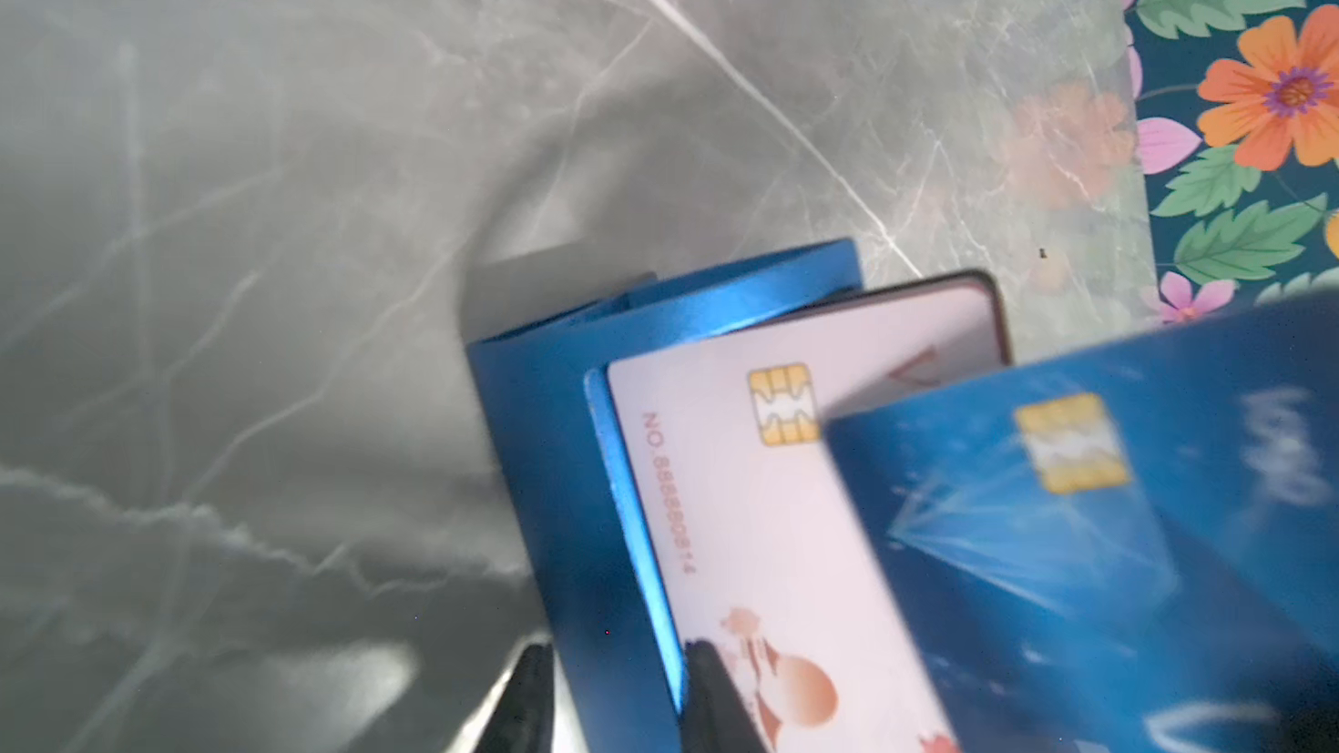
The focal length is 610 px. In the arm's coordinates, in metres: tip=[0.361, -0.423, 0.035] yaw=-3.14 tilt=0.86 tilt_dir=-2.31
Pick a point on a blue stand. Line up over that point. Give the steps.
Blue stand: at (538, 439)
Spot straight below the gripper: (608, 674)
Error right in the image ≈ -0.011 m
Error up in the image ≈ 0.035 m
Image right, in the arm's axes = (cos(yaw), sin(yaw)) = (cos(-3.14), sin(-3.14)) = (-1.000, -0.002)
Image up, in the arm's axes = (-sin(yaw), cos(yaw)) = (0.002, -1.000)
Move = error right × image right + error up × image up = -0.011 × (-1.000, -0.002) + 0.035 × (0.002, -1.000) = (0.011, -0.035) m
New position = tip + move = (0.361, -0.423) + (0.011, -0.035) = (0.372, -0.458) m
Distance to move = √(0.011² + (-0.035)²) = 0.037 m
Lined up before moving (within 0.02 m)? 0.037 ≥ 0.02, so no
